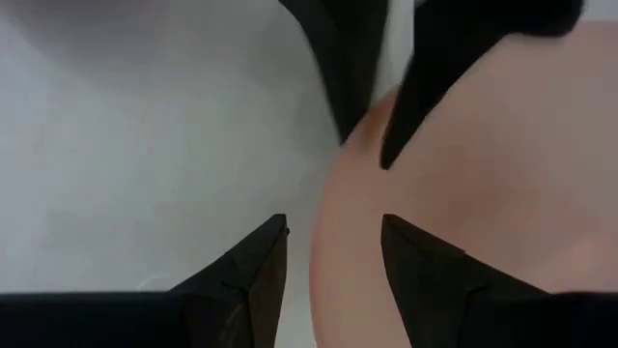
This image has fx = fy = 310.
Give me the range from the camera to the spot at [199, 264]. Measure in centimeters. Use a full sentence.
Seen from the camera, the spot at [199, 264] lies at a depth of 17.5 centimeters.
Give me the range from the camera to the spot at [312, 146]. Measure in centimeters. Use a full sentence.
Seen from the camera, the spot at [312, 146] lies at a depth of 17.6 centimeters.
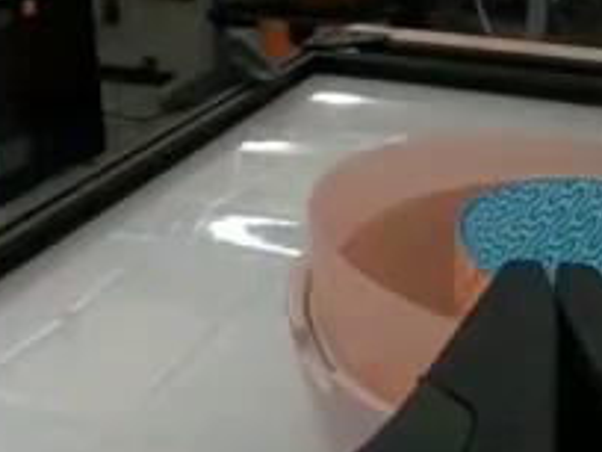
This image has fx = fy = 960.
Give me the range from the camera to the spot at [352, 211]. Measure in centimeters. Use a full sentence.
Seen from the camera, the spot at [352, 211] lies at a depth of 31.0 centimeters.
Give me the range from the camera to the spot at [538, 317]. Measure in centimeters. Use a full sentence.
Seen from the camera, the spot at [538, 317] lies at a depth of 8.7 centimeters.
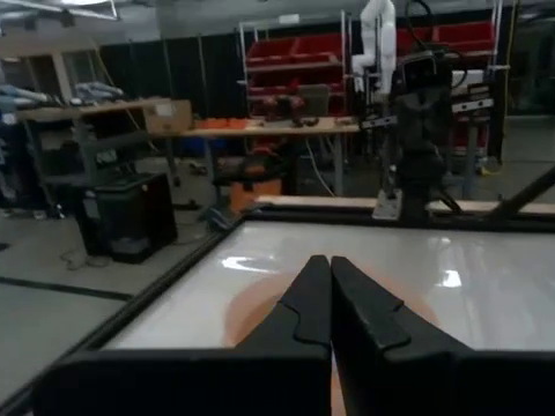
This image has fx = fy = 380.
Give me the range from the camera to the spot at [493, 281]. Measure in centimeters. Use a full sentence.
Seen from the camera, the spot at [493, 281] lies at a depth of 51.9 centimeters.
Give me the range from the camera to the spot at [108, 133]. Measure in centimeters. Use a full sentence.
Seen from the camera, the spot at [108, 133] lies at a depth of 371.8 centimeters.
